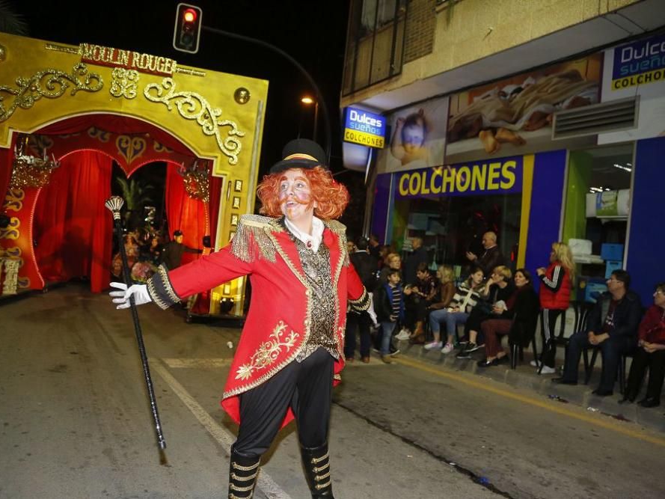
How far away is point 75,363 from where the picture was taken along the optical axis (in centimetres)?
625

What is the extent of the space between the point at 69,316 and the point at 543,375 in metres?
7.58

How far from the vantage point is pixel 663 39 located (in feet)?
26.8

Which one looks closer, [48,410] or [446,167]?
[48,410]

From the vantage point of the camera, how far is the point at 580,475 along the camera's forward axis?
4116mm

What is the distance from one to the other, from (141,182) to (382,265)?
24346mm

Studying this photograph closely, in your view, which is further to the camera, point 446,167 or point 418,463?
point 446,167

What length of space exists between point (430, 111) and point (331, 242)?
10.4m

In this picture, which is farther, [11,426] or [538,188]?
[538,188]

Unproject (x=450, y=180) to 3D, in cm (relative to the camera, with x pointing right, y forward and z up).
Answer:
(258, 1202, 150)

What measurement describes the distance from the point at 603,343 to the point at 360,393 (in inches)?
122

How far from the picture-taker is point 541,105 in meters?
9.95

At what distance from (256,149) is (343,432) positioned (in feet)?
22.4

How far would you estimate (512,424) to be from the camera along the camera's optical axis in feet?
17.5

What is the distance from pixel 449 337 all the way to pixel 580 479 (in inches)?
181

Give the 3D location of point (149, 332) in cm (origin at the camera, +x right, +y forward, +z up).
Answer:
(-288, 866, -130)

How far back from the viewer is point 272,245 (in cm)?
277

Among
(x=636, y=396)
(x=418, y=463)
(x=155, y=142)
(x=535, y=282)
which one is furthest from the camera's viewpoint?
(x=155, y=142)

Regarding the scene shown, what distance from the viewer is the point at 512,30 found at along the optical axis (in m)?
9.35

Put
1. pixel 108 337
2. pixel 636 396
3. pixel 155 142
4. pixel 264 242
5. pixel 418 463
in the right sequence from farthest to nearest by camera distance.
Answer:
pixel 155 142
pixel 108 337
pixel 636 396
pixel 418 463
pixel 264 242

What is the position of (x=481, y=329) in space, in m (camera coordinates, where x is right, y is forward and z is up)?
(2.21, 8.16, -1.19)

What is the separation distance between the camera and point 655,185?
814cm

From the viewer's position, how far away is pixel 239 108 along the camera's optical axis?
10243mm
